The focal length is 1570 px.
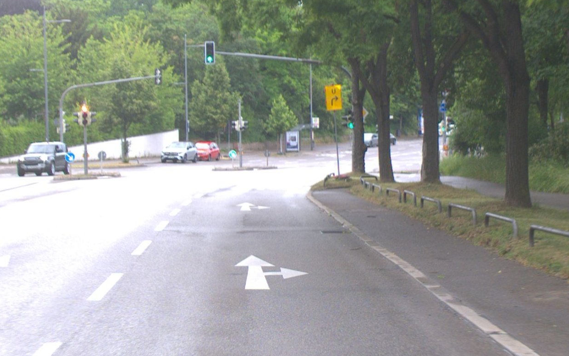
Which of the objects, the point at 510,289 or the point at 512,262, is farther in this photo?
the point at 512,262

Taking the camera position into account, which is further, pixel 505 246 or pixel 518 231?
pixel 518 231

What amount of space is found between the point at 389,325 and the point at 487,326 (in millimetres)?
858

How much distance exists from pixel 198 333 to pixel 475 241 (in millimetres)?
10911

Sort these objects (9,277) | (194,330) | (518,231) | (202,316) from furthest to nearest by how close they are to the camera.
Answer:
(518,231)
(9,277)
(202,316)
(194,330)

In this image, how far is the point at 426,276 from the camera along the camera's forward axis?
1853 cm

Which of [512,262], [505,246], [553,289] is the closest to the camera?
[553,289]

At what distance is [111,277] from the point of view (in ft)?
61.1

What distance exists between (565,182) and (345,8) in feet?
29.6

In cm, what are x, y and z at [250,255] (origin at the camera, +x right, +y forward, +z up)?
(-49, 2249, -111)

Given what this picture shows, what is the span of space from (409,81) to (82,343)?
146ft

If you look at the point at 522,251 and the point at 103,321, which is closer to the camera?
the point at 103,321

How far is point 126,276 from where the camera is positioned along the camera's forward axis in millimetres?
18603

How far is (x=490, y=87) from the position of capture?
6936 centimetres

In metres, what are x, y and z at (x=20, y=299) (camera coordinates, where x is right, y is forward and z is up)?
(-2.68, 15.88, -1.23)

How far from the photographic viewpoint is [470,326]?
1361cm

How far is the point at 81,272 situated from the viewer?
1941 centimetres

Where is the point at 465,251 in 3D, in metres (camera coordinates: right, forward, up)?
(2.60, 22.70, -1.04)

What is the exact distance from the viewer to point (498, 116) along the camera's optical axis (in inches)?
2337

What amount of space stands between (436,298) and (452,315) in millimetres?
1247

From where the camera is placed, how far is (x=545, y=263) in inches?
747

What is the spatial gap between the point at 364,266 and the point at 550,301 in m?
5.55

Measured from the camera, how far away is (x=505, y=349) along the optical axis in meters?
12.0
